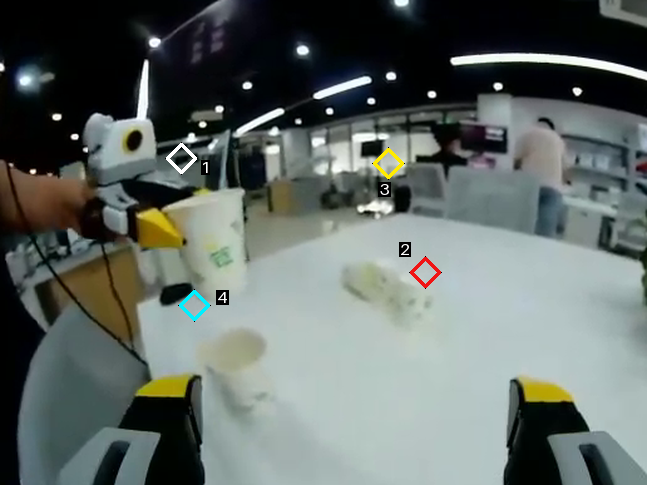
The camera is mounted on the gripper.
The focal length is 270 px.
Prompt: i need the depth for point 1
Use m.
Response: 5.68 m

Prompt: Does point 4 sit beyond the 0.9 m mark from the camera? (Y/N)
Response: N

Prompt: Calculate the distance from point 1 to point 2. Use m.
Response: 6.72 m

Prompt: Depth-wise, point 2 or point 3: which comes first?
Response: point 2

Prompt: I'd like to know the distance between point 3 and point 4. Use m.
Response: 5.88 m

